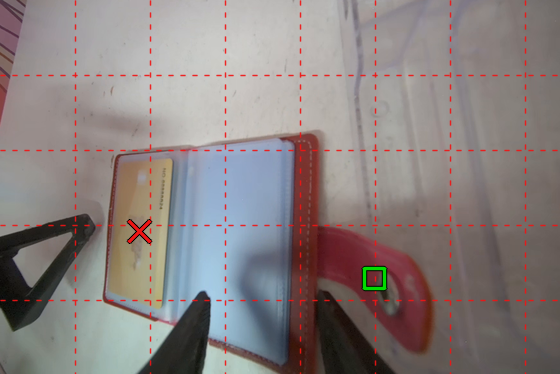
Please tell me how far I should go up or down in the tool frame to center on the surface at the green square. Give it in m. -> up by 0.014 m
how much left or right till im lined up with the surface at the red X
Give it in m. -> left by 0.081 m
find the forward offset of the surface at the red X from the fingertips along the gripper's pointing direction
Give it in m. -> 0.056 m
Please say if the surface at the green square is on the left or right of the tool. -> right
